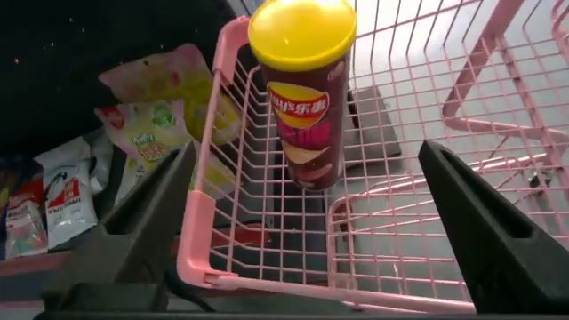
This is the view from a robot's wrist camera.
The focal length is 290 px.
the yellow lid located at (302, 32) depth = 182 mm
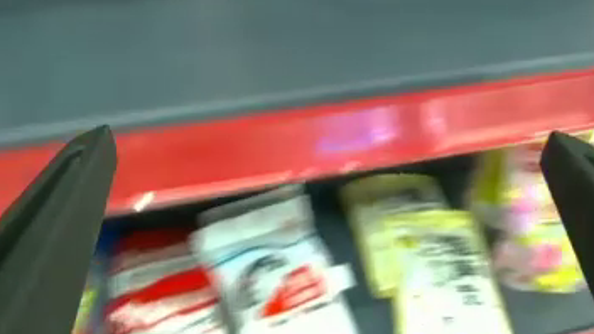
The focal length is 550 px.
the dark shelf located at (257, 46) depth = 334 mm
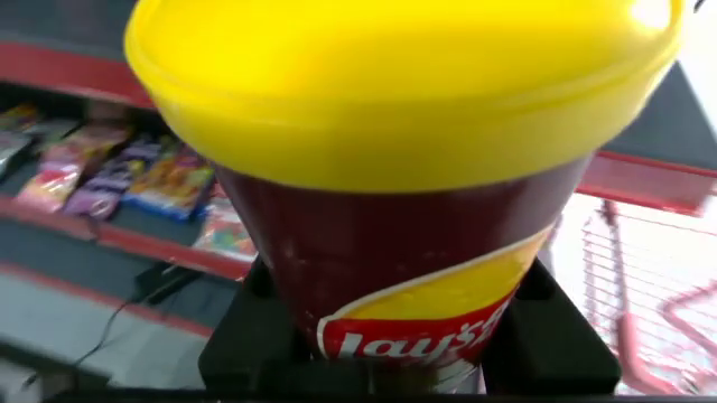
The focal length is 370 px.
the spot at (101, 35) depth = 414 mm
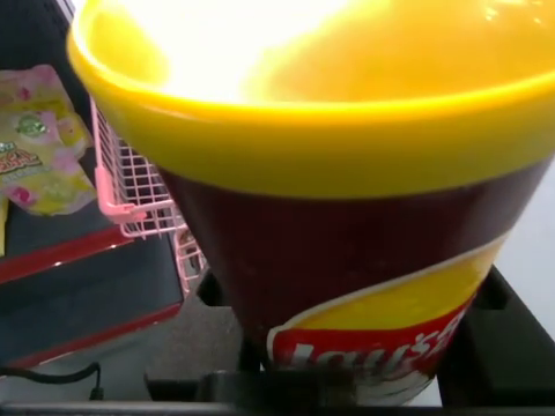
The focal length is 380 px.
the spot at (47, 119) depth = 596 mm
